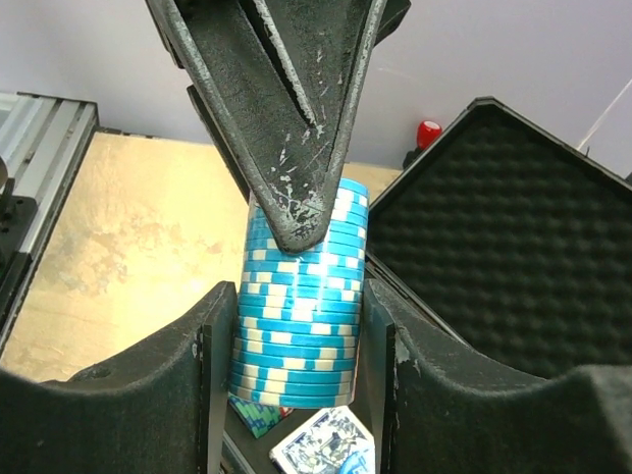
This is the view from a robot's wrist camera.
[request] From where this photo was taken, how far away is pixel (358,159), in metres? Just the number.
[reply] 0.700
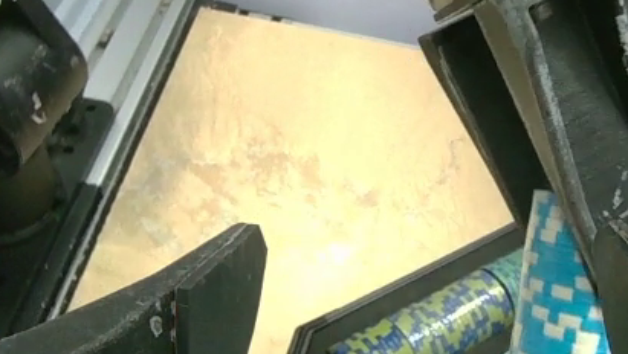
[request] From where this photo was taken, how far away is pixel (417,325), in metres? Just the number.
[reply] 0.346
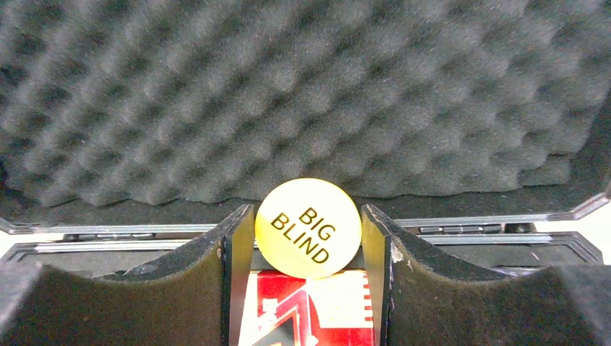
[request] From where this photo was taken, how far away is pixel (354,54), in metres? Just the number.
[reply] 0.142
